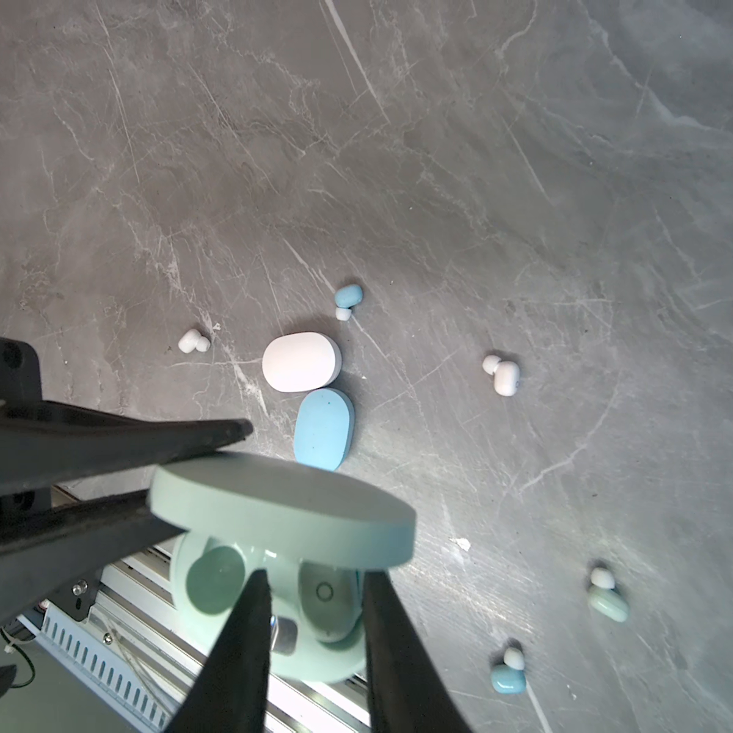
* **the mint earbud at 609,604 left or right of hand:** right
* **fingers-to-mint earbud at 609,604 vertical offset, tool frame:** 146 millimetres down
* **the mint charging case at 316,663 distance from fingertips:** 22 millimetres
